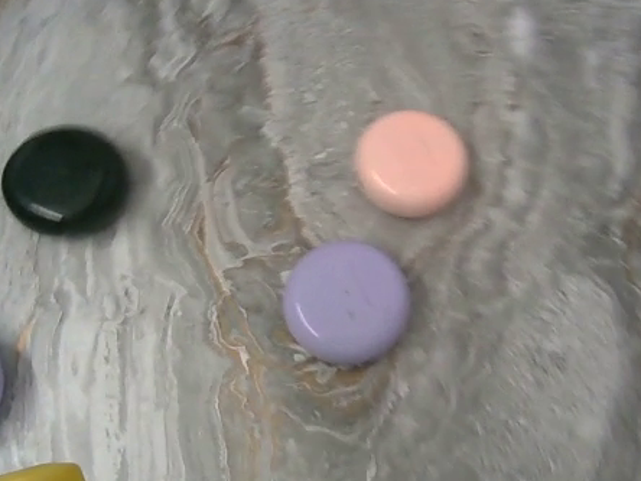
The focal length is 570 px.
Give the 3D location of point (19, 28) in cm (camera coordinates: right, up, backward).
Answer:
(-14.7, 10.4, -29.1)

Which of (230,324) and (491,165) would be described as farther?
(491,165)

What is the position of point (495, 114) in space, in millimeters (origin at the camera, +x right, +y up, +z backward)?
(86, 61, -272)

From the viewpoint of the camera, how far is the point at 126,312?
23.2cm

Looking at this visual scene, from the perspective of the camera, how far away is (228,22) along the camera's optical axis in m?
0.294

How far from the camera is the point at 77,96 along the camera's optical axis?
27.5 cm

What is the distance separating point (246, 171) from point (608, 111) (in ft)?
0.591

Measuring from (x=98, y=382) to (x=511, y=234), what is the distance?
0.182 meters

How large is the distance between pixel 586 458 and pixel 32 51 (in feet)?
1.013

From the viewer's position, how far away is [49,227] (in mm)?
234

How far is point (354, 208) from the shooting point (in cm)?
25.1

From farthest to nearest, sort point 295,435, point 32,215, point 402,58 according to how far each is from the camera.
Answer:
point 402,58, point 32,215, point 295,435

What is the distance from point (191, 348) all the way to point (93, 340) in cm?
3.9

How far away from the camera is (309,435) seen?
212 millimetres

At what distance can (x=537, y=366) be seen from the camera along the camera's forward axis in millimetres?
222

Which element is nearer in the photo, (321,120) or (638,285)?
(638,285)

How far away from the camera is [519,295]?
0.770ft

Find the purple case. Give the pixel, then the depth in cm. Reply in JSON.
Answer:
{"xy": [347, 302], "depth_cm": 21.6}
